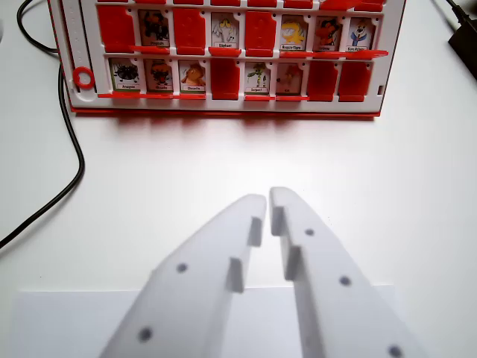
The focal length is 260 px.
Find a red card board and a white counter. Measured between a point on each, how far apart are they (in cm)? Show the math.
Red card board: at (224, 110), depth: about 26.0 cm
White counter: at (185, 164), depth: about 24.5 cm
Offset across the image: about 6.5 cm
Depth offset = 26.0 - 24.5 = 1.5 cm
Total distance = sqrt(offset across the image^2 + depth offset^2) = sqrt(6.5^2 + 1.5^2) = 6.7 cm
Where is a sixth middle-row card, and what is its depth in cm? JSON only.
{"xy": [294, 33], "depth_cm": 23.8}
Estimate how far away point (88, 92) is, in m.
0.247
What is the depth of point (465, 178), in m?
0.252
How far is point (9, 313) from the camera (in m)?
0.186
